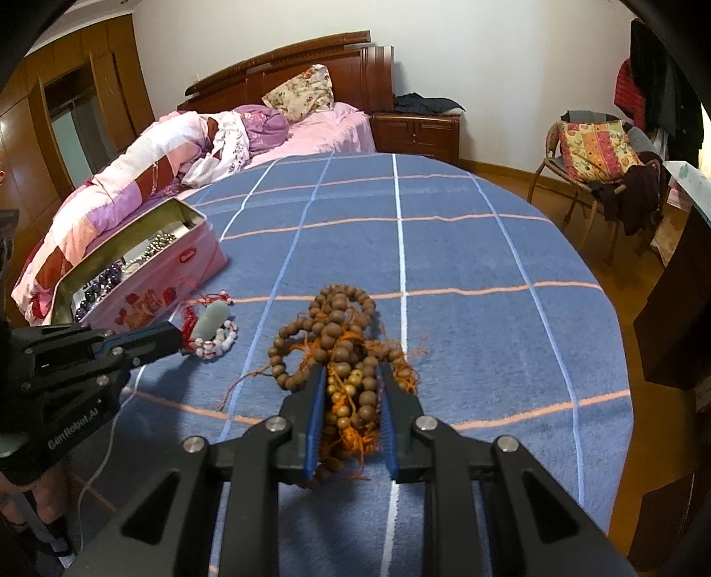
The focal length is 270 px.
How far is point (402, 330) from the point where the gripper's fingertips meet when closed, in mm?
46

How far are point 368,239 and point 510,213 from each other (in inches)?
5.51

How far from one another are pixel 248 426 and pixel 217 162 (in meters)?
1.019

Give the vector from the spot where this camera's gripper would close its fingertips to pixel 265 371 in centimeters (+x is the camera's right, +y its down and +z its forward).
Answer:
(-4.8, 0.3, 2.0)

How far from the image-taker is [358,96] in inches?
52.81

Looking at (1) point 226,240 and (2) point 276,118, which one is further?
(2) point 276,118

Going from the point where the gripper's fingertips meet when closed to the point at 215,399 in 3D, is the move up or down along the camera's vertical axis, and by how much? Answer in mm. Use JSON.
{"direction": "down", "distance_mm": 20}

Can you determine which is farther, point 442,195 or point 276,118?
point 276,118

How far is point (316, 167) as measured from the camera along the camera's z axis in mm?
340

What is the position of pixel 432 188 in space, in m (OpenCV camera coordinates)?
(0.090, -0.121, 0.259)

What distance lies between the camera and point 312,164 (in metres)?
0.351

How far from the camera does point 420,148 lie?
1.370m

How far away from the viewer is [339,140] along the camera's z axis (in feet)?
3.590

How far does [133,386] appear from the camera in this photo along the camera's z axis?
0.149 m

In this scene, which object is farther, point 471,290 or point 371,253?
point 371,253

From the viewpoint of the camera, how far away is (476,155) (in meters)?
1.584

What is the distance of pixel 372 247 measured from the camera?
21.0cm

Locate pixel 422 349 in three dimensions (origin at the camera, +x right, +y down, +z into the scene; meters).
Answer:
(0.042, 0.025, 0.144)

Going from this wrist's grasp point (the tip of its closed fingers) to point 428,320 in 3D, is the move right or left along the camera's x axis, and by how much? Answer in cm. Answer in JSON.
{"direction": "right", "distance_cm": 4.7}

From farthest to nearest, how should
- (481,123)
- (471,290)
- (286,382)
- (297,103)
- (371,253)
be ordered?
(481,123)
(297,103)
(371,253)
(471,290)
(286,382)

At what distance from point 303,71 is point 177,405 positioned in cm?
197.1

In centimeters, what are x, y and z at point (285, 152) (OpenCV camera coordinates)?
(-25.3, -62.2, 98.1)

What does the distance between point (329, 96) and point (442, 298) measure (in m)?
1.692

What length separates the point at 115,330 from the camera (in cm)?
16.3

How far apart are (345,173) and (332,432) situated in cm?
30.1

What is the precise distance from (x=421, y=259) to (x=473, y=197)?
0.369 feet

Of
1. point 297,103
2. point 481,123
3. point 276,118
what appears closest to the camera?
point 276,118
